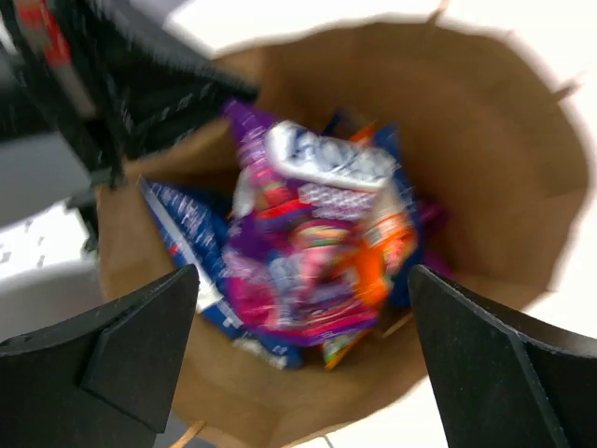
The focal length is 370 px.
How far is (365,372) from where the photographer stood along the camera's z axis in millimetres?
272

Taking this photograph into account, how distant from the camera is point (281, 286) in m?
0.225

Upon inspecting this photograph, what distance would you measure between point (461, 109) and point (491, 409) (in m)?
0.199

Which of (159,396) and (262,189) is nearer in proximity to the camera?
(159,396)

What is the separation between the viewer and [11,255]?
0.337m

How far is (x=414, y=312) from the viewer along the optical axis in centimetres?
14.4

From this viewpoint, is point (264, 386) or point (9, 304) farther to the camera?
point (9, 304)

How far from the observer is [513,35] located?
0.465 meters

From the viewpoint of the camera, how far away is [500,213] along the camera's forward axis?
27.0 centimetres

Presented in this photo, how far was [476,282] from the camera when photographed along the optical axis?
0.988 ft

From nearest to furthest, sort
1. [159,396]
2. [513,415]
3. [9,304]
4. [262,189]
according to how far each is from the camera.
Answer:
1. [513,415]
2. [159,396]
3. [262,189]
4. [9,304]

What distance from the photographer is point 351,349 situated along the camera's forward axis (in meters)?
0.315

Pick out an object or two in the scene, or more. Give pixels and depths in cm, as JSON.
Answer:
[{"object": "orange packet", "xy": [382, 252], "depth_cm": 27.5}, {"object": "blue chip bag", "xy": [187, 234], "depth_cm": 25.5}]

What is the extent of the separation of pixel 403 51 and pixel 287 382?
0.228 meters

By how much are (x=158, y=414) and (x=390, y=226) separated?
0.210 metres

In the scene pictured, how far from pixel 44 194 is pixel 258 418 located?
509 millimetres

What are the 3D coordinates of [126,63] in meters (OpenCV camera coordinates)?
(-0.078, -0.073, 0.159)

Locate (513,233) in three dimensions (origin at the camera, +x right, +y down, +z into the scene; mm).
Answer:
(148, 3, 260)
